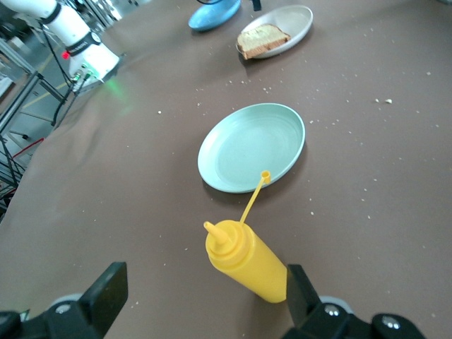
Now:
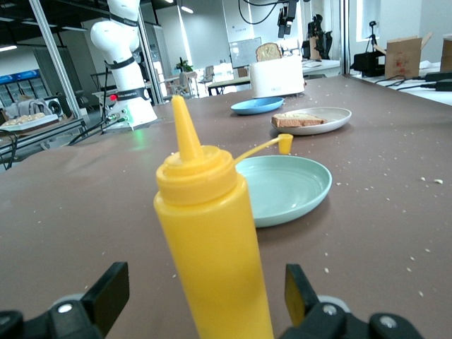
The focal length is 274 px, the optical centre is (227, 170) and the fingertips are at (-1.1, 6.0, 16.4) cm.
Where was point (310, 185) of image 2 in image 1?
[289, 131]
